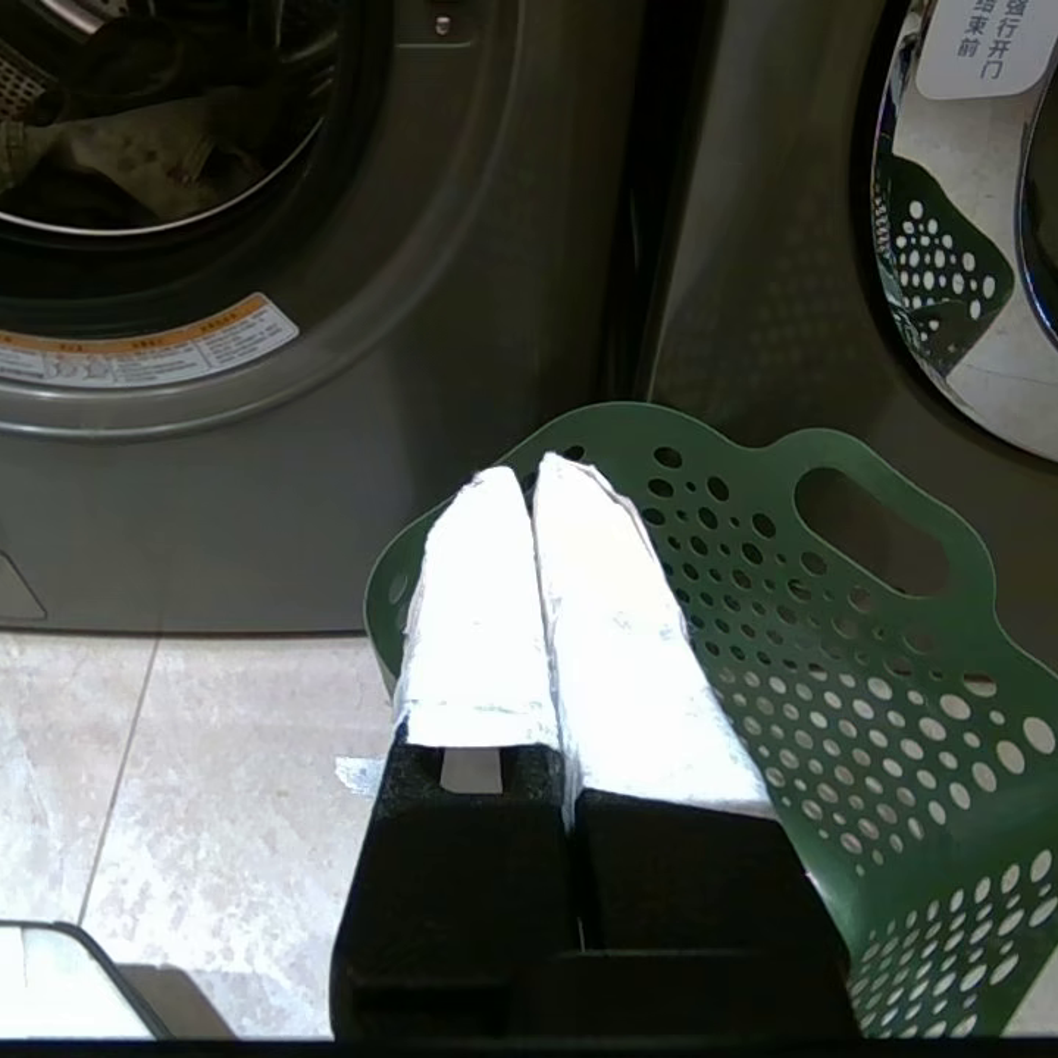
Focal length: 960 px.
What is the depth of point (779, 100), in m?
0.45
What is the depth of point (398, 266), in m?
0.57
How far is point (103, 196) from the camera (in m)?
0.67
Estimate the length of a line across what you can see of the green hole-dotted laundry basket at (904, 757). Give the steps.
True span ≈ 35.2 cm
Edge pixels: (687, 416), (1039, 968)
Span in the image = √((1039 - 687)² + (968 - 416)²) = 655 px
